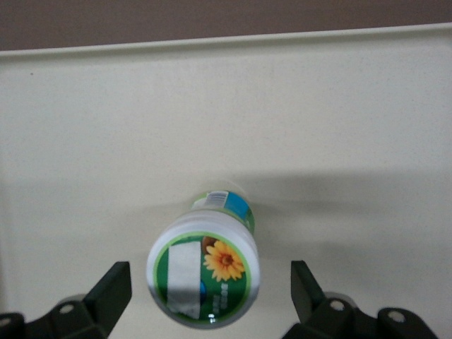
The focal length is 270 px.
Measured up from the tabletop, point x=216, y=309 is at 83mm.
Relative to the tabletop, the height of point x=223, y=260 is 82mm.
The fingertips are 56mm off the tabletop.
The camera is 202mm above the tabletop.
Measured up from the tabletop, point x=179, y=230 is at 81mm.
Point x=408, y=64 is 0mm above the tabletop.
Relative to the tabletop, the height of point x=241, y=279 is 83mm.
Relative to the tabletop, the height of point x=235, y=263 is 82mm.
